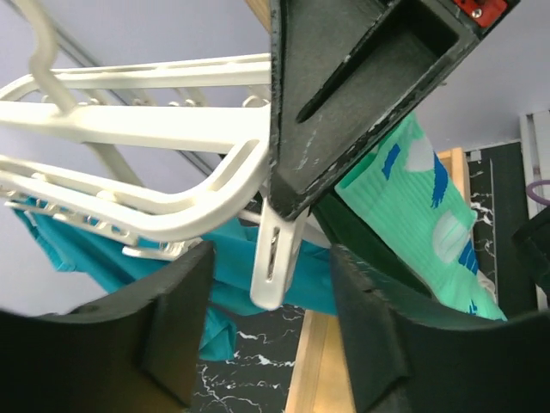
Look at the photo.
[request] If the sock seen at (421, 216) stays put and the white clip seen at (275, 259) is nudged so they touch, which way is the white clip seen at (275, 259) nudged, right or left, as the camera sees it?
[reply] right
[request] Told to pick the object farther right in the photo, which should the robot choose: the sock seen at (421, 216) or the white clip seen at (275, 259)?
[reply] the sock
